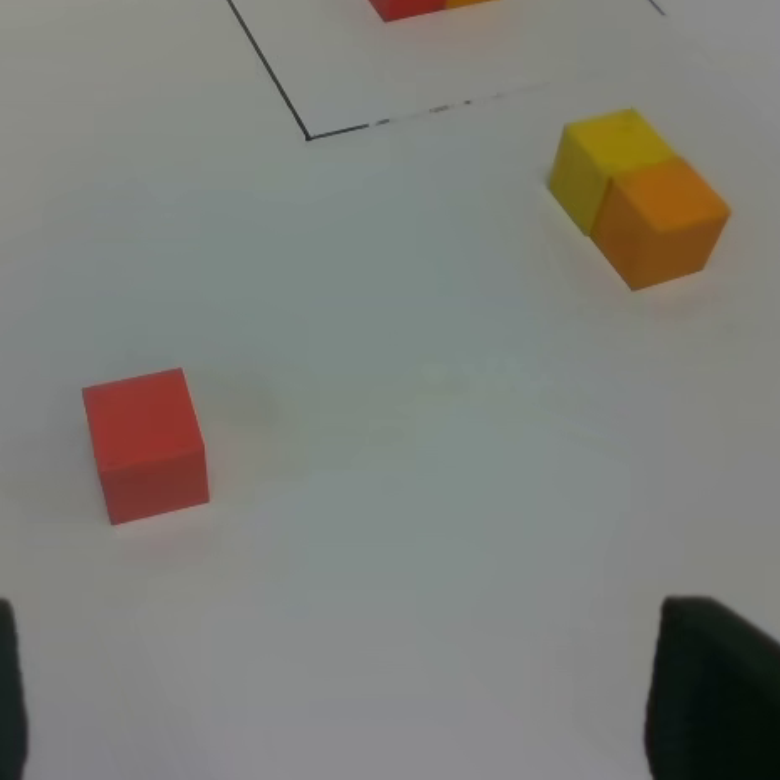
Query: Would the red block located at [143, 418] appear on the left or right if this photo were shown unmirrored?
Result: left
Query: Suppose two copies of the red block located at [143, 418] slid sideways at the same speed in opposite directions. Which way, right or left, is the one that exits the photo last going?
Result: right
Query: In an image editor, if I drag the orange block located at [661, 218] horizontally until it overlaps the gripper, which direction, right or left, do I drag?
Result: left
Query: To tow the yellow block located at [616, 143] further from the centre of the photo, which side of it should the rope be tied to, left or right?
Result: right
